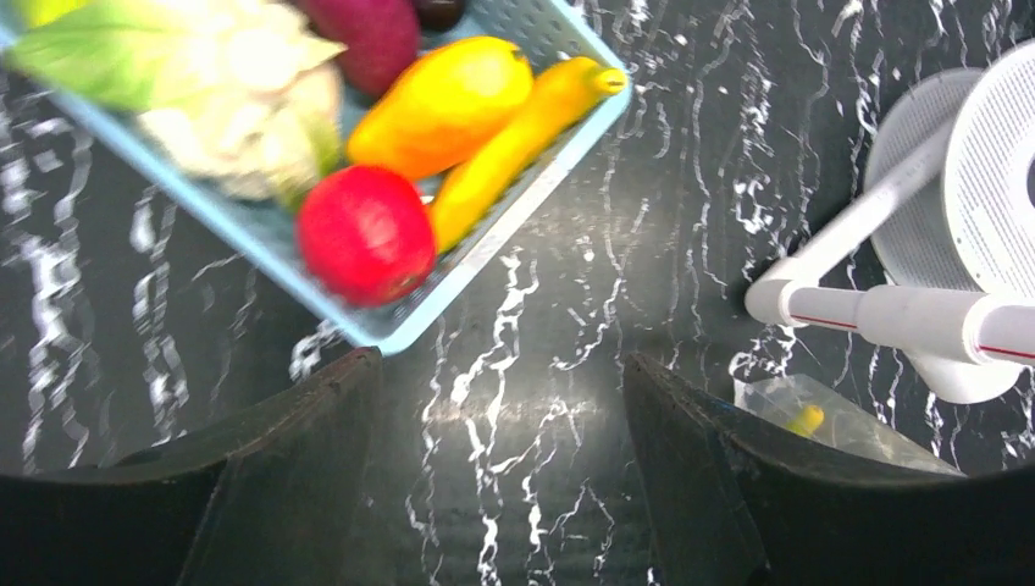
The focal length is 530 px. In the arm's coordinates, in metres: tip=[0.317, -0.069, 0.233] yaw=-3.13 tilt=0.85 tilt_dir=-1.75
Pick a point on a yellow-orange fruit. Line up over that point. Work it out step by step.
Yellow-orange fruit: pixel (441, 103)
Going straight down, the gripper lands at: (438, 310)
Offset right in the picture ~ -0.005 m
Offset up in the picture ~ 0.115 m
Picture right, in the arm's axes = (cos(yaw), sin(yaw)) = (cos(-3.13), sin(-3.13)) = (-1.000, -0.012)
Picture up, in the arm's axes = (-sin(yaw), cos(yaw)) = (0.012, -1.000)
Move = offset right * picture right + offset up * picture up = -0.005 * (-1.000, -0.012) + 0.115 * (0.012, -1.000) = (0.006, -0.115) m
Target = tip + move = (0.317, -0.069) + (0.006, -0.115) = (0.323, -0.184) m
Distance to move = sqrt(0.006**2 + (-0.115)**2) = 0.115 m
Lined up to begin with (within 0.02 m)? 0.115 >= 0.02, so no
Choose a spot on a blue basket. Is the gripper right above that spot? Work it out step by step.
Blue basket: pixel (487, 252)
Going straight down, the gripper lands at: (438, 310)
Offset right in the picture ~ 0.019 m
Offset up in the picture ~ 0.037 m
Picture right, in the arm's axes = (cos(yaw), sin(yaw)) = (cos(-3.13), sin(-3.13)) = (-1.000, -0.012)
Picture up, in the arm's axes = (-sin(yaw), cos(yaw)) = (0.012, -1.000)
Move = offset right * picture right + offset up * picture up = 0.019 * (-1.000, -0.012) + 0.037 * (0.012, -1.000) = (-0.019, -0.037) m
Target = tip + move = (0.317, -0.069) + (-0.019, -0.037) = (0.298, -0.106) m
Distance to move = sqrt((-0.019)**2 + (-0.037)**2) = 0.042 m
Lined up (within 0.02 m)? 0.042 >= 0.02, so no
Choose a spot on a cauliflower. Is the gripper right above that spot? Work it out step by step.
Cauliflower: pixel (231, 109)
Going straight down, the gripper lands at: (438, 310)
Offset right in the picture ~ -0.106 m
Offset up in the picture ~ 0.104 m
Picture right, in the arm's axes = (cos(yaw), sin(yaw)) = (cos(-3.13), sin(-3.13)) = (-1.000, -0.012)
Picture up, in the arm's axes = (-sin(yaw), cos(yaw)) = (0.012, -1.000)
Move = offset right * picture right + offset up * picture up = -0.106 * (-1.000, -0.012) + 0.104 * (0.012, -1.000) = (0.107, -0.103) m
Target = tip + move = (0.317, -0.069) + (0.107, -0.103) = (0.424, -0.172) m
Distance to move = sqrt(0.107**2 + (-0.103)**2) = 0.149 m
Lined up (within 0.02 m)? 0.149 >= 0.02, so no
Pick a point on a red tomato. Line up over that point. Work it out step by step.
Red tomato: pixel (364, 231)
Going straight down, the gripper lands at: (438, 310)
Offset right in the picture ~ -0.044 m
Offset up in the picture ~ 0.048 m
Picture right, in the arm's axes = (cos(yaw), sin(yaw)) = (cos(-3.13), sin(-3.13)) = (-1.000, -0.012)
Picture up, in the arm's axes = (-sin(yaw), cos(yaw)) = (0.012, -1.000)
Move = offset right * picture right + offset up * picture up = -0.044 * (-1.000, -0.012) + 0.048 * (0.012, -1.000) = (0.045, -0.047) m
Target = tip + move = (0.317, -0.069) + (0.045, -0.047) = (0.362, -0.116) m
Distance to move = sqrt(0.045**2 + (-0.047)**2) = 0.065 m
Lined up to begin with (within 0.02 m)? 0.065 >= 0.02, so no
